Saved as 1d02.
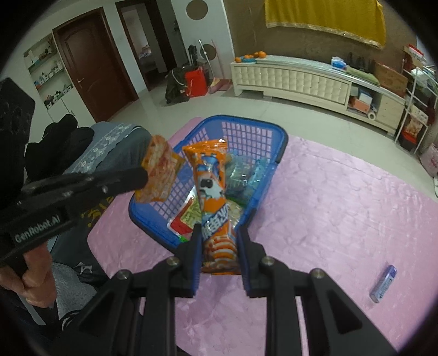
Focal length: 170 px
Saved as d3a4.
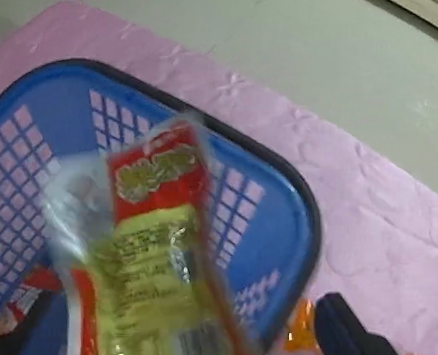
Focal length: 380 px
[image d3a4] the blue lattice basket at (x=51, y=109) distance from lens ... 0.207 m
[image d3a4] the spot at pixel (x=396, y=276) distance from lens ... 0.283 m
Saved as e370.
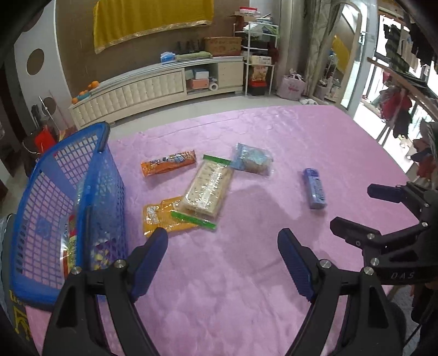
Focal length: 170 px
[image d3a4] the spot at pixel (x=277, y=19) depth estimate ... 1.105 m
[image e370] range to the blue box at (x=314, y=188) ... 0.260 m
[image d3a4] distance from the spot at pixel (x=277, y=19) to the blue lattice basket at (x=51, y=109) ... 1.049 m
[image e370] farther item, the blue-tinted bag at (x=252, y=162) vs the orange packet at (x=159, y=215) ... the blue-tinted bag
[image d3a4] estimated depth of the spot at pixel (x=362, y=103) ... 0.968 m
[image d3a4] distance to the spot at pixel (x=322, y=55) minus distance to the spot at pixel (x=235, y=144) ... 0.868 m
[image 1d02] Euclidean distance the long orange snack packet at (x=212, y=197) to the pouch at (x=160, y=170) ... 0.071 m
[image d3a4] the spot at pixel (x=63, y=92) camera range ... 0.201 m
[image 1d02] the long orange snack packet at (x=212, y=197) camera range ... 0.115 m
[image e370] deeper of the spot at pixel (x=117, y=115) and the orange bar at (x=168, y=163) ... the spot at pixel (x=117, y=115)
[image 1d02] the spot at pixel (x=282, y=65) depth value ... 1.096 m
